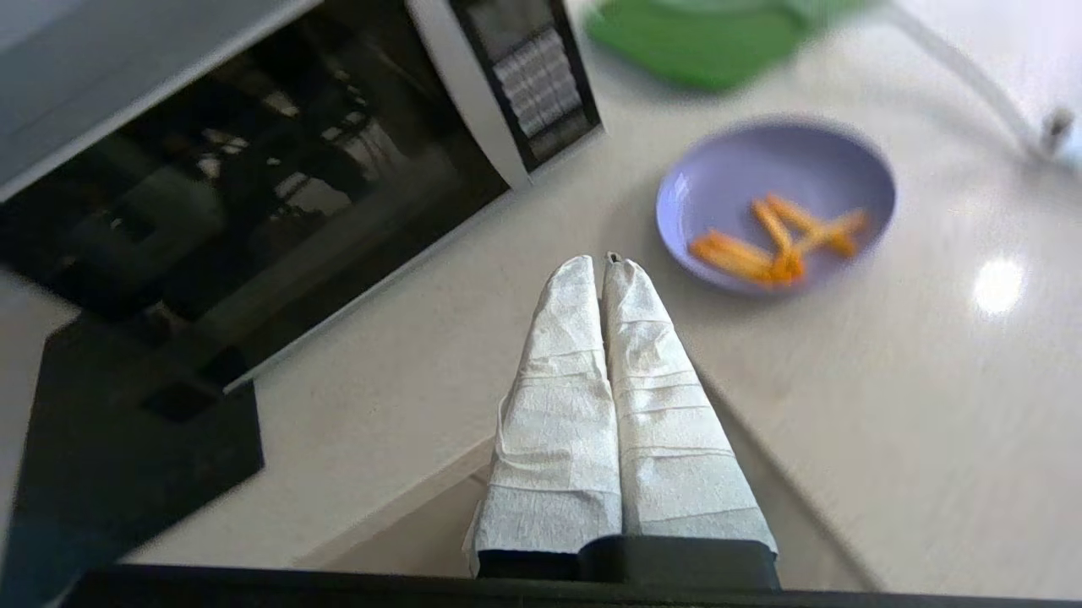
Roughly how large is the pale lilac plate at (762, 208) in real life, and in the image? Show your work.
Actual size ≈ 19.5 cm
Edge pixels: (657, 208), (893, 208)
Apparent size = 893 - 657 = 236 px
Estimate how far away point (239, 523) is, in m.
0.502
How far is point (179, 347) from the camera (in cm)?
52.0
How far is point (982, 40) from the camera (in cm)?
51.0
